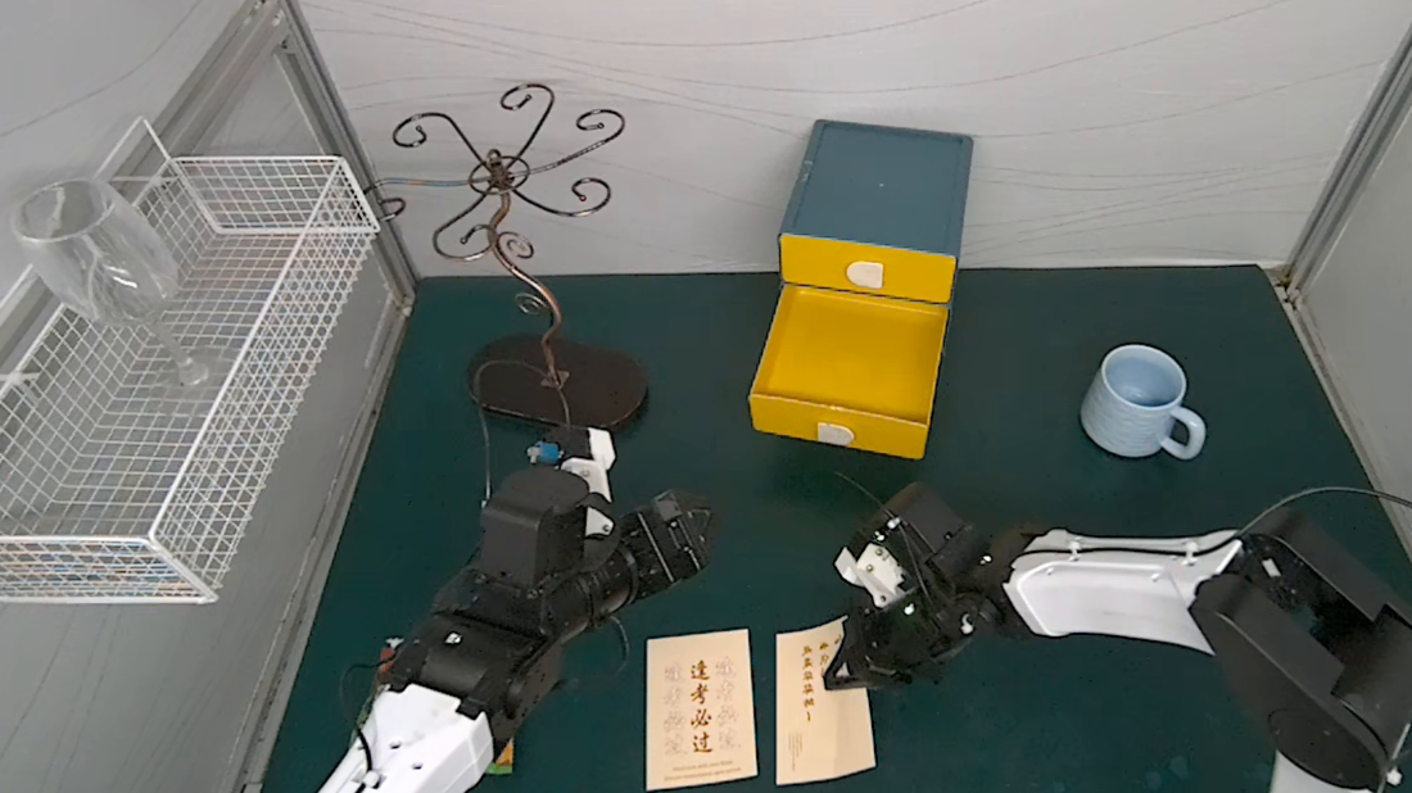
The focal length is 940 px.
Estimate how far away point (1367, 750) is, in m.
0.480
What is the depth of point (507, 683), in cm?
56.1
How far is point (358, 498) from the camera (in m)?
1.019
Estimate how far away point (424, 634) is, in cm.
57.3
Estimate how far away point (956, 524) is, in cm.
75.9
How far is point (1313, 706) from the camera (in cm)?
48.3
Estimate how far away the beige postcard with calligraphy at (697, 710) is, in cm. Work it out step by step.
Edge pixels: (644, 714), (750, 706)
Real span ≈ 9.8 cm
Apparent span = √((750 - 644)² + (714 - 706)²) = 106 px
Depth = focal length × real span / apparent span = 940 × 9.8 / 106 = 86.9 cm
